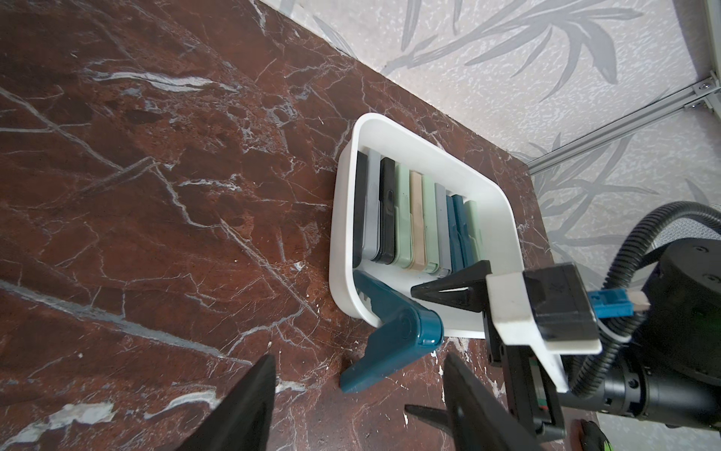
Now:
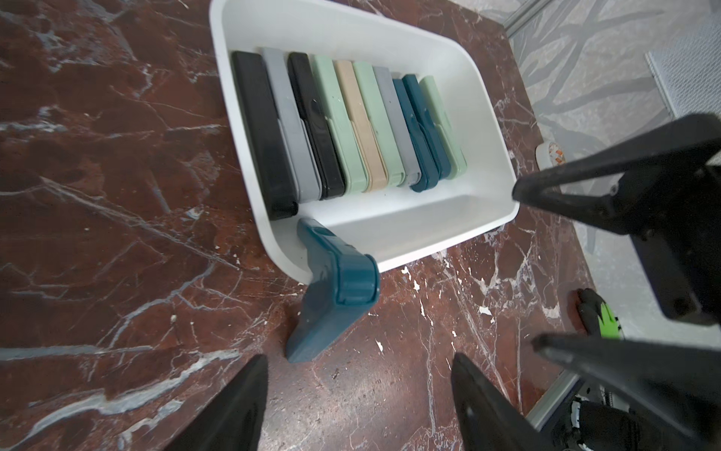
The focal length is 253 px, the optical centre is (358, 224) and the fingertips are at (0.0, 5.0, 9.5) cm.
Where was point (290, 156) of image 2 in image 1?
[365, 222]
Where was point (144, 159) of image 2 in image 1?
[278, 220]
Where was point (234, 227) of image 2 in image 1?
[321, 283]
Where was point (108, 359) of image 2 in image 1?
[224, 364]
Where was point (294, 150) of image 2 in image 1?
[368, 220]
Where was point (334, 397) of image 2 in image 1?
out of view
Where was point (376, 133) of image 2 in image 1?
[425, 228]
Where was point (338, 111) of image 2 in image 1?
[404, 204]
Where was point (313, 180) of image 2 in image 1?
[374, 244]
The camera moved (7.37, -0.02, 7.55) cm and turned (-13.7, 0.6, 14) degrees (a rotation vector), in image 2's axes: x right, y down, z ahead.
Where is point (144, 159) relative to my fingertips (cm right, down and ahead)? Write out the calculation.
Same point in image 1: (278, 220)
Lens distortion: small
Without the rotation = (278, 220) rotated by (13.7, -0.6, -14) degrees = (267, 179)
Parallax in x = 267 − 144 = 123 px
Pixels from centre = 267 − 358 = -91 px
Depth = (focal length × move right − pixels from centre × move ahead) ÷ parallax = (253 × 7.37 − (-91) × 7.55) ÷ 123 = (1864.61 − (-687.05)) ÷ 123 = 2551.66 ÷ 123 = 20.7 cm
Right of the camera ≈ -17.6 cm
Down from the camera ≈ -4.9 cm
Offset = (right, down, depth) − fingertips = (-17.6, -4.9, 20.7) − (0.0, 5.0, 9.5) = (-17.6, -9.9, 11.2) cm
If I closed now, would that point be between the fingertips? no
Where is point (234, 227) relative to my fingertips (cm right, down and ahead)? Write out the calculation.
Same point in image 1: (321, 283)
Lens distortion: small
Without the rotation = (321, 283) rotated by (13.7, -0.6, -14) degrees = (327, 229)
Parallax in x = 327 − 234 = 93 px
Pixels from centre = 327 − 358 = -31 px
Depth = (focal length × move right − pixels from centre × move ahead) ÷ parallax = (253 × 7.37 − (-31) × 7.55) ÷ 93 = (1864.61 − (-234.05)) ÷ 93 = 2098.66 ÷ 93 = 22.6 cm
Right of the camera = (x − centre x) × depth ÷ focal length = (234 − 358) × 22.6 ÷ 253 = -11.1 cm
Down from the camera = (y − centre y) × depth ÷ focal length = (227 − 224) × 22.6 ÷ 253 = 0.3 cm
Offset = (right, down, depth) − fingertips = (-11.1, 0.3, 22.6) − (0.0, 5.0, 9.5) = (-11.1, -4.7, 13.1) cm
If I closed now, would that point be between the fingertips? no
